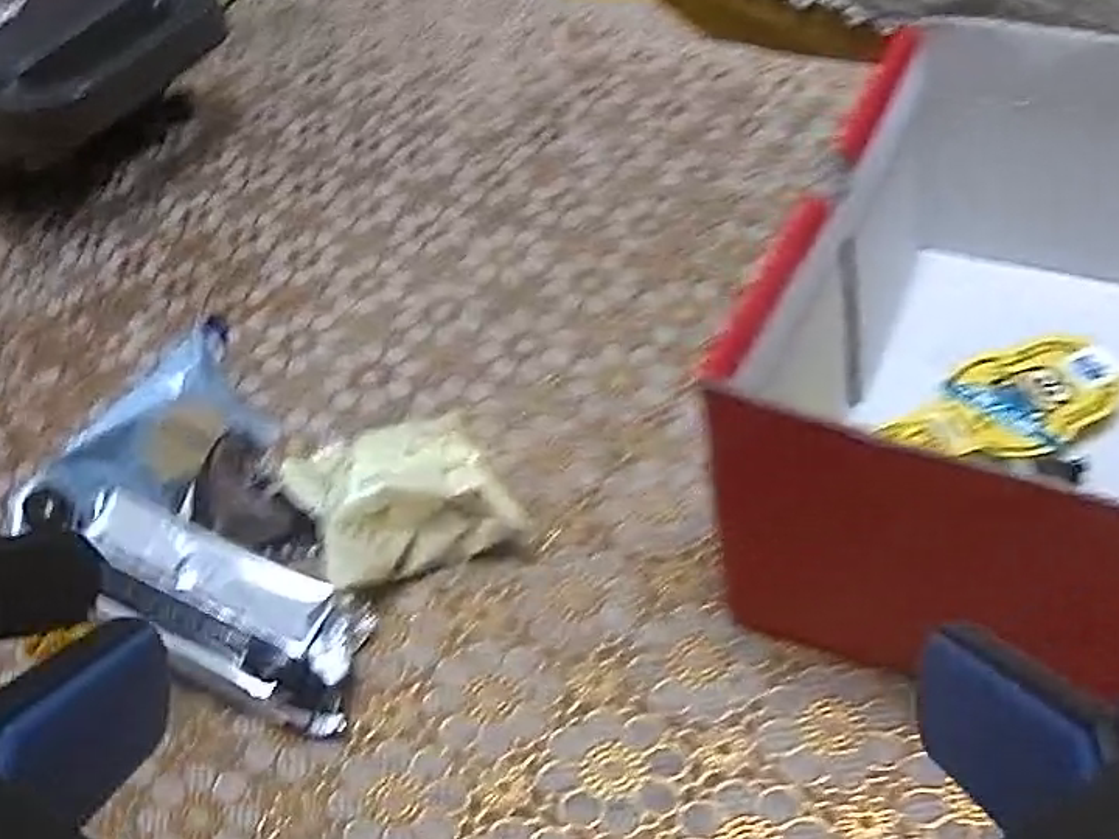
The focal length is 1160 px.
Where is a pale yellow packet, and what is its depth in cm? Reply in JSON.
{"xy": [409, 501], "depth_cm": 38.1}
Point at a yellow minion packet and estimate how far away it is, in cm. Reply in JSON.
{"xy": [1015, 400], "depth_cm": 38.5}
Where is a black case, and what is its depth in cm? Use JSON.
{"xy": [44, 66], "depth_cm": 59.1}
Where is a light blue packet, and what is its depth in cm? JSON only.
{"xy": [160, 431], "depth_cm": 41.6}
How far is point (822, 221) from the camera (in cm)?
33.7
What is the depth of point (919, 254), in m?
0.467
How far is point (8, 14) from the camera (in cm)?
64.2
